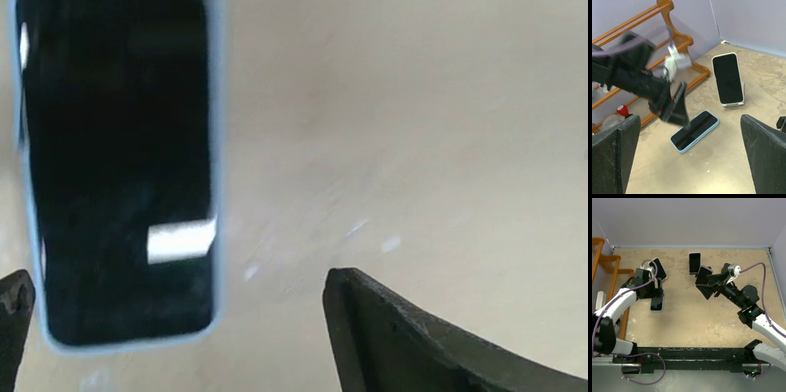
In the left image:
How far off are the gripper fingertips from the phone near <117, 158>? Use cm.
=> 7.2
